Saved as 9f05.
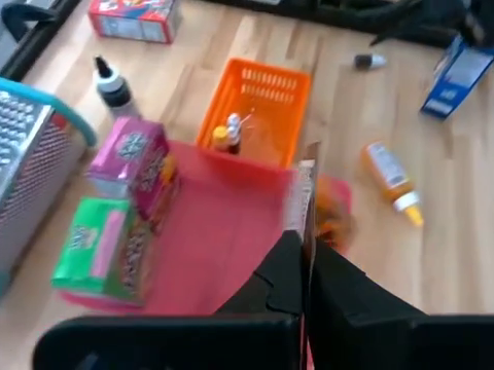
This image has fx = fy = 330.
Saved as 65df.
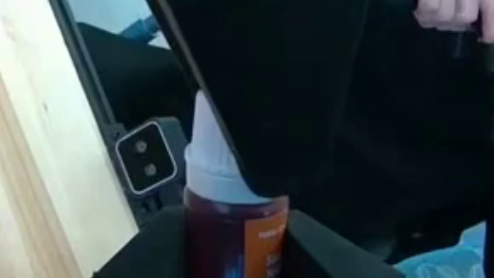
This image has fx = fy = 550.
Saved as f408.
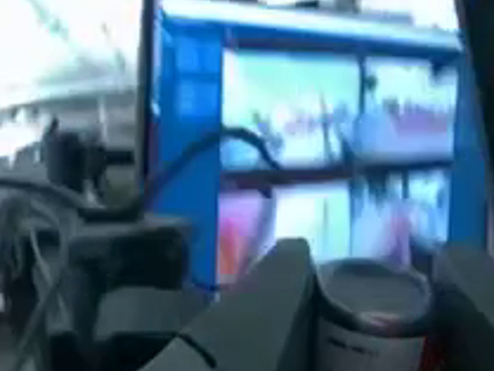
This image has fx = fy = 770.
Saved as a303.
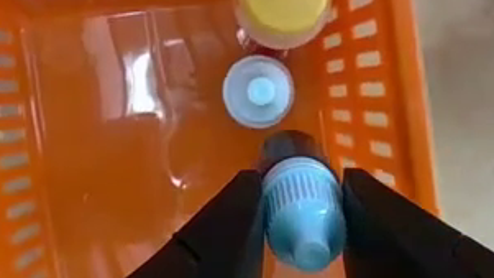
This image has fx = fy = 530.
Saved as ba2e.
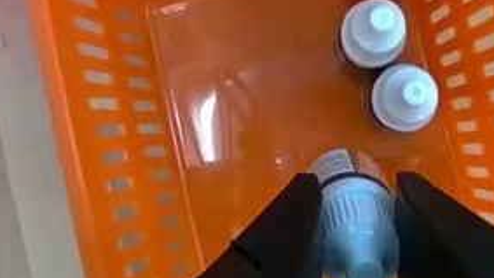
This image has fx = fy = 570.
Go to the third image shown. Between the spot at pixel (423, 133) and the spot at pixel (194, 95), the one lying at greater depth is the spot at pixel (423, 133).
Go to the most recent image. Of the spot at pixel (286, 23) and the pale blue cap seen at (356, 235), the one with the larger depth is the spot at pixel (286, 23).
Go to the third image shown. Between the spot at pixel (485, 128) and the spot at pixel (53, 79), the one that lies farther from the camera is the spot at pixel (53, 79).
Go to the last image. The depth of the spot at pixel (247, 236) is 8 cm.
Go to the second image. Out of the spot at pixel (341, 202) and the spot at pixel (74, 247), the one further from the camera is the spot at pixel (341, 202).
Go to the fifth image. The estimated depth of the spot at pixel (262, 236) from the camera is 8 cm.
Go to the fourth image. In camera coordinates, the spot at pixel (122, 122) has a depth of 16 cm.
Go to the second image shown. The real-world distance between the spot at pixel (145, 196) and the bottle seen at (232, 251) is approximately 31 cm.
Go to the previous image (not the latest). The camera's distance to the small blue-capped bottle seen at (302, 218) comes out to 9 cm.
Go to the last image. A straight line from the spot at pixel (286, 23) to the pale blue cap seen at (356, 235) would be 11 cm long.
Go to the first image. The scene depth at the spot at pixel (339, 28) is 56 cm.
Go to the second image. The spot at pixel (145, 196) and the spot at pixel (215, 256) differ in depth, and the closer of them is the spot at pixel (215, 256).
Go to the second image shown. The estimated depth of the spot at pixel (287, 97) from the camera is 8 cm.
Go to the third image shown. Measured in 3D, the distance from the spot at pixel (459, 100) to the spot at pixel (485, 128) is 65 cm.
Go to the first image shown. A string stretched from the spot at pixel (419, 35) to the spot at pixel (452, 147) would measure 21 cm.
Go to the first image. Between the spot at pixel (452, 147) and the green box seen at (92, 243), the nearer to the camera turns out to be the green box seen at (92, 243).
